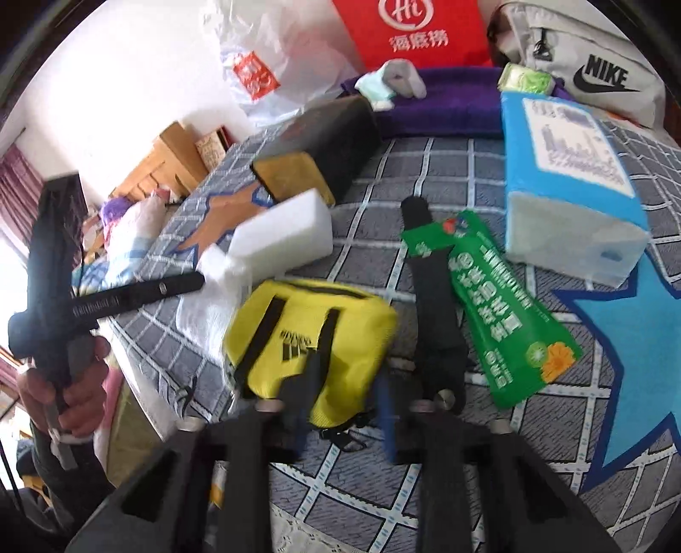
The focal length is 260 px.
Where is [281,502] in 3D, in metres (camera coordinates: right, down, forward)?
(-0.036, 0.119, 0.107)

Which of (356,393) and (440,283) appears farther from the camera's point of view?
(440,283)

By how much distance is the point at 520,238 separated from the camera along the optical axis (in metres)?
0.117

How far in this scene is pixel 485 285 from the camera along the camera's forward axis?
0.130 metres

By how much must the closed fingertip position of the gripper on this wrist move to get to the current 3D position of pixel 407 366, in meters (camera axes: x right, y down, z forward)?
(0.030, 0.003, 0.001)

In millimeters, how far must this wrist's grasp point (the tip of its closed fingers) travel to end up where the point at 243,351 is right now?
64

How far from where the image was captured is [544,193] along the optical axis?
0.089 m

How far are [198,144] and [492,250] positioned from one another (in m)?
0.990

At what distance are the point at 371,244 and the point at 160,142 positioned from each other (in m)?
0.946

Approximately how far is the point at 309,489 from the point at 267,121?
58.7 centimetres

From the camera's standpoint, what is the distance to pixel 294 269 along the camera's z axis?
0.640 feet

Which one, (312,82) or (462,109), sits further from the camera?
(312,82)

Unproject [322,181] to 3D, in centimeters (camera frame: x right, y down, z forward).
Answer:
(-1.9, -8.7, 19.8)

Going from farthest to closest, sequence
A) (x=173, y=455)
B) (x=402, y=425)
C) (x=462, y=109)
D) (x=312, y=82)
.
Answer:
1. (x=312, y=82)
2. (x=462, y=109)
3. (x=402, y=425)
4. (x=173, y=455)

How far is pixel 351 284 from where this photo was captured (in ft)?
0.560

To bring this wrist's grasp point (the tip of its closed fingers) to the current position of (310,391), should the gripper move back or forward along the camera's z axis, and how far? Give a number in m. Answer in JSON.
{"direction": "back", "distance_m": 0.043}

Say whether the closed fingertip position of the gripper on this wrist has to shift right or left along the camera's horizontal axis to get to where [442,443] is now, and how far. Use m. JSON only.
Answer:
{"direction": "right", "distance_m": 0.025}

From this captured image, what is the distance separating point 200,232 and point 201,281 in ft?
0.531

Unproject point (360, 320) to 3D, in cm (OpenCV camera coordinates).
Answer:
(0.7, 1.4, 12.1)

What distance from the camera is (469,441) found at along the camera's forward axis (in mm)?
62

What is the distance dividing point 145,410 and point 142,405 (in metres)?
0.010

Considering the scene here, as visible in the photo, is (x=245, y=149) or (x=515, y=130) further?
(x=245, y=149)

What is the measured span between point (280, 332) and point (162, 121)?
3.706 ft

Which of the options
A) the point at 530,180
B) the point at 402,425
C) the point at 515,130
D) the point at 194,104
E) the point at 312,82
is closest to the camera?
the point at 402,425

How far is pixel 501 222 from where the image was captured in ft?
0.500

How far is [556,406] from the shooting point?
0.088 meters

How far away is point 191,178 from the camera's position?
784mm
